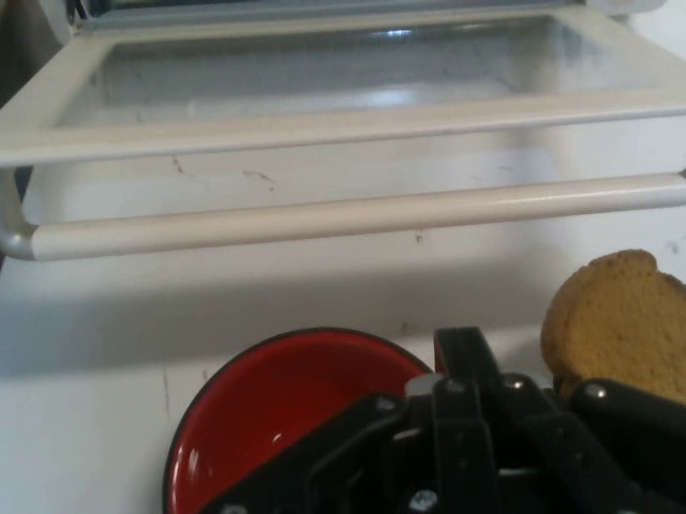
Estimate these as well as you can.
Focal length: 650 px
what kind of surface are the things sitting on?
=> they're on a plain white surface with a few scuffs and marks.
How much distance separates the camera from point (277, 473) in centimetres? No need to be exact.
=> 11
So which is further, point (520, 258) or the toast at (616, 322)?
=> point (520, 258)
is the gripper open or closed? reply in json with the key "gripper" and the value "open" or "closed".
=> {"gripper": "closed"}
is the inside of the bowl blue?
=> no, the inside of the bowl is red.
